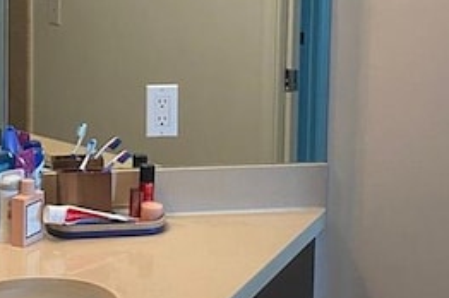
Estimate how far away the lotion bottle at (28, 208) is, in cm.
194.2
